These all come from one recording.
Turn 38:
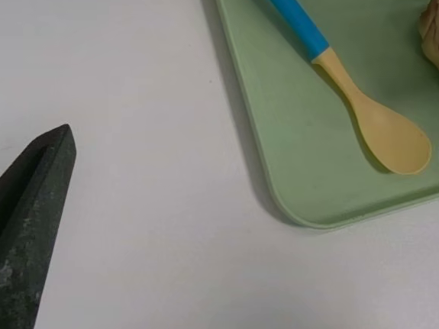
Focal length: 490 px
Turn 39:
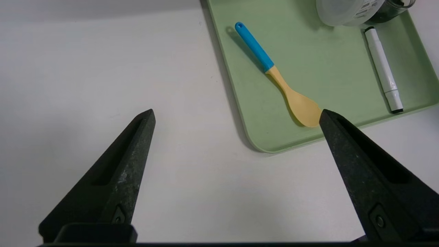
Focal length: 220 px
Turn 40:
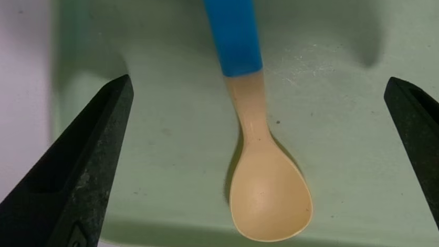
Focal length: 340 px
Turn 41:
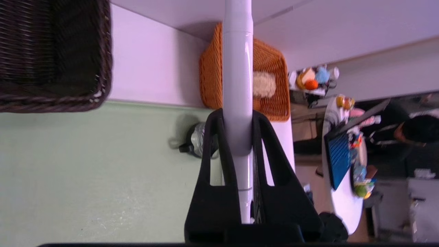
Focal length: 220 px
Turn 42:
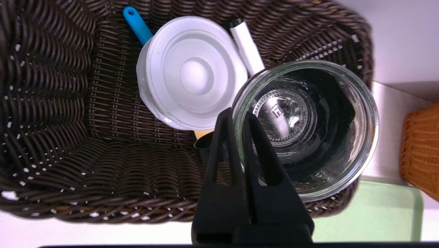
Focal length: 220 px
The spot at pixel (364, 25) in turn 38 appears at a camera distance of 36.0cm.
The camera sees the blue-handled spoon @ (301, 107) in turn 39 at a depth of 31.7cm.
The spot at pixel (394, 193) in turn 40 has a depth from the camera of 18.4cm.
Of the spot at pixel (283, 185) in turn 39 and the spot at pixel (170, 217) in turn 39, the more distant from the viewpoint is the spot at pixel (283, 185) in turn 39.
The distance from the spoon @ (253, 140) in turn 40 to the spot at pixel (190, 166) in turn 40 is 3.5cm.
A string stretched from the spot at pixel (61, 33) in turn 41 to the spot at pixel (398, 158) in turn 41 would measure 227.8cm.
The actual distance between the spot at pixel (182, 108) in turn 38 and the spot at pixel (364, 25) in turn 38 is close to 15.2cm.
